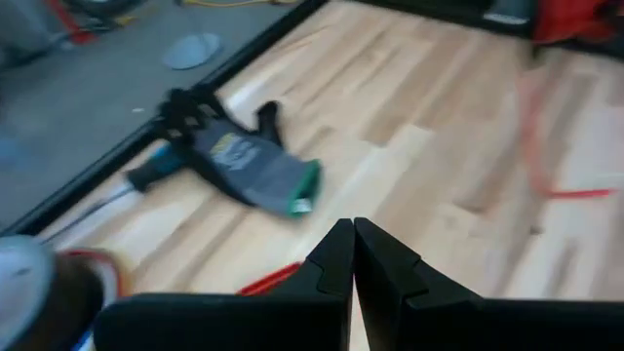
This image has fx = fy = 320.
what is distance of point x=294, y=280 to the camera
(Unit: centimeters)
6.4 cm.

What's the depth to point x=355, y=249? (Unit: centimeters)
8.5 cm.

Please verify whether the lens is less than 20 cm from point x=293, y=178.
Nope.

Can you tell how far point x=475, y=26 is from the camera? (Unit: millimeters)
475 mm.

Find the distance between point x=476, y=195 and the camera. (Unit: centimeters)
31.8 cm.

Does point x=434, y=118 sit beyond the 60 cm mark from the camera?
Nope.

